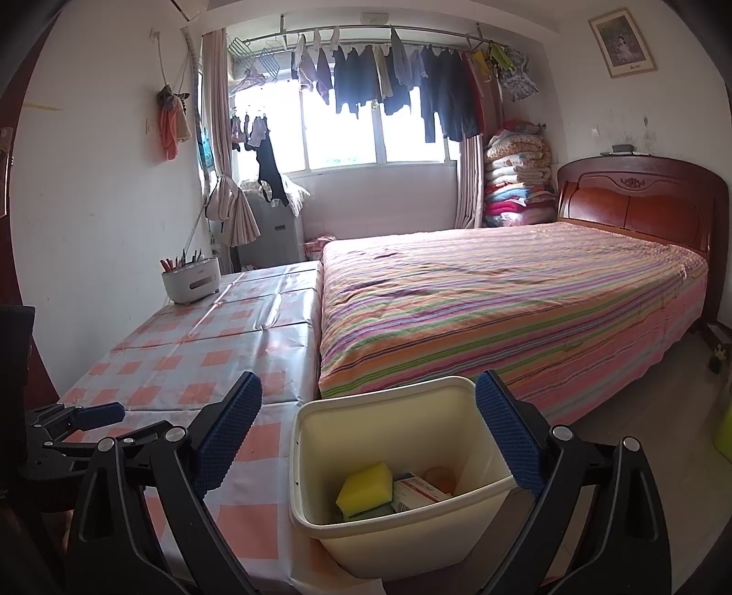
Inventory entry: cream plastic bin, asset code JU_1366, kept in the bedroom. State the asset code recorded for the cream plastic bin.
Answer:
JU_1366
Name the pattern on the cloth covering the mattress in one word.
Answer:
Striped
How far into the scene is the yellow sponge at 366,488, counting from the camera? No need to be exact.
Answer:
~27 cm
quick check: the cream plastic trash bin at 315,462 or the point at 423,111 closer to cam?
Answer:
the cream plastic trash bin at 315,462
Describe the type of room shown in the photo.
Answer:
It is a bedroom with laundry hanging in front of a bright window.
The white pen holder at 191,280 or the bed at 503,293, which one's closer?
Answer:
the bed
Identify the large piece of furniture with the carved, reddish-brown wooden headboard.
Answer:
It is a bed.
